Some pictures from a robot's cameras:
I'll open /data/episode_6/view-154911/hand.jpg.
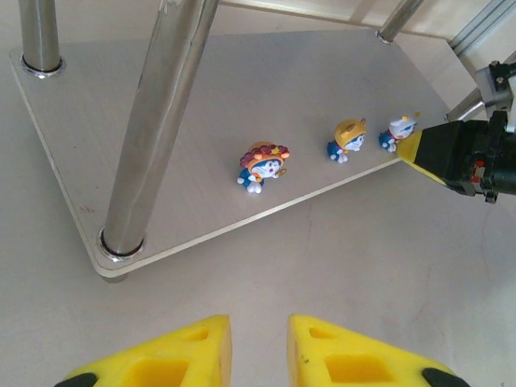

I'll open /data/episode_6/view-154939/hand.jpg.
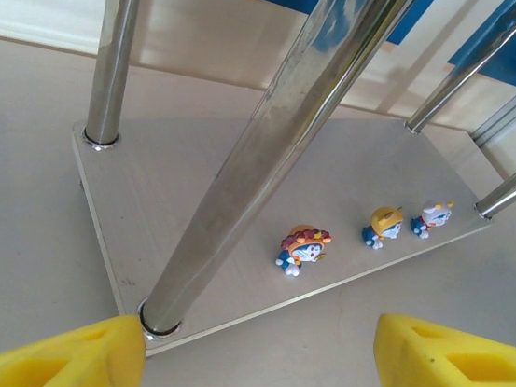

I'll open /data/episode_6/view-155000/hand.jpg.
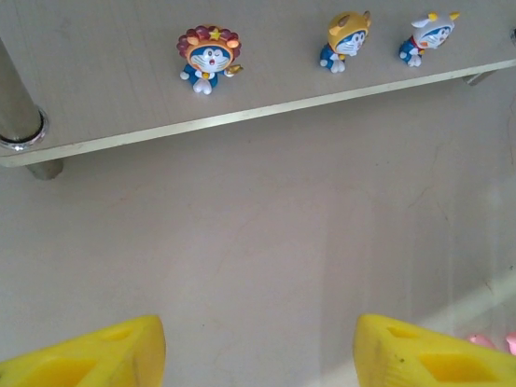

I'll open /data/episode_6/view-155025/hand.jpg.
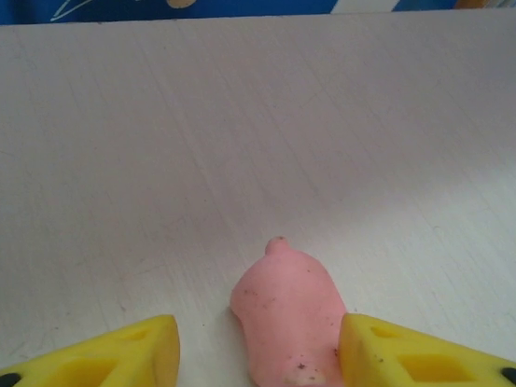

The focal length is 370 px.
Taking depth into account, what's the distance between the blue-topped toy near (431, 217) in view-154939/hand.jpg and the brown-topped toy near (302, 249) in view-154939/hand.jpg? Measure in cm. 19.0 centimeters
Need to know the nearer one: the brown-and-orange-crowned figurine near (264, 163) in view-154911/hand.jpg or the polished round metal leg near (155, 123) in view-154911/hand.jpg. the polished round metal leg
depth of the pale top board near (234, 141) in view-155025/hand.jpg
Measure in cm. 14.5 centimeters
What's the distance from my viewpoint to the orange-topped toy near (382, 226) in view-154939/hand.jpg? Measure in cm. 34.0 centimeters
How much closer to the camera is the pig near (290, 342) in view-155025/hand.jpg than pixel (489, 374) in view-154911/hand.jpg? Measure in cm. 30.7 centimeters
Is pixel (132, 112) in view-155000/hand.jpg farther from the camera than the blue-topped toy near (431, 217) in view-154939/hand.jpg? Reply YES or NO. NO
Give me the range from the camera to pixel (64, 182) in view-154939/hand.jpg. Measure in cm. 33.5 centimeters
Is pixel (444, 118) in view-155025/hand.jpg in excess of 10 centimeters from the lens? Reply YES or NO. YES
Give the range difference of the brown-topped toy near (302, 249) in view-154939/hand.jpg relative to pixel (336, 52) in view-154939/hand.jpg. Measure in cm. 18.8 centimeters
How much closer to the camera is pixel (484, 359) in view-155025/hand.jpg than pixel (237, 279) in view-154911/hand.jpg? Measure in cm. 26.7 centimeters
